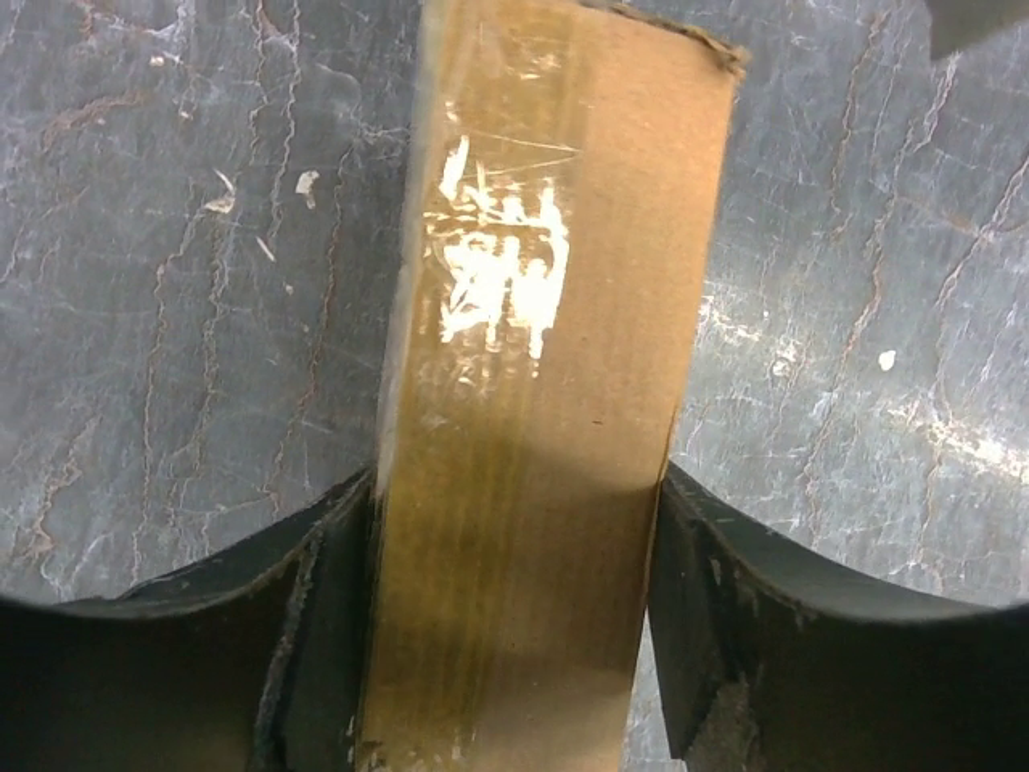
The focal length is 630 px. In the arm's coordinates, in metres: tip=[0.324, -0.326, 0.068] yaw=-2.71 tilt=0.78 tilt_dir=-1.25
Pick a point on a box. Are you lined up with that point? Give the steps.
Box: at (573, 119)
Spot straight below the gripper: (514, 469)
Error right in the image ≈ 0.006 m
Error up in the image ≈ 0.069 m
Image right, in the arm's axes = (cos(yaw), sin(yaw)) = (cos(-2.71), sin(-2.71)) = (-0.908, -0.418)
Image up, in the arm's axes = (-sin(yaw), cos(yaw)) = (0.418, -0.908)
Move = error right × image right + error up × image up = 0.006 × (-0.908, -0.418) + 0.069 × (0.418, -0.908) = (0.023, -0.065) m
Goal = tip + move = (0.324, -0.326) + (0.023, -0.065) = (0.347, -0.391) m
Length of the move = √(0.023² + (-0.065)²) = 0.069 m
Lined up (within 0.02 m)? 0.069 ≥ 0.02, so no
